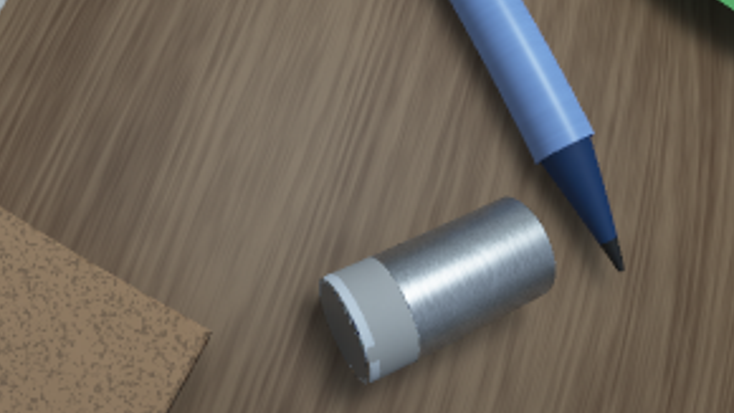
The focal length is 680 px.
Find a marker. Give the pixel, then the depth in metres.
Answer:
(499, 31), 0.176 metres

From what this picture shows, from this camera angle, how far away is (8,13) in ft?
0.533

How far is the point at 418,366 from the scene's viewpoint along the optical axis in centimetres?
16.6

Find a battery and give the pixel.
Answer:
[436, 287]

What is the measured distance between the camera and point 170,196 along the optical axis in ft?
0.530

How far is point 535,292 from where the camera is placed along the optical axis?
15.6 cm
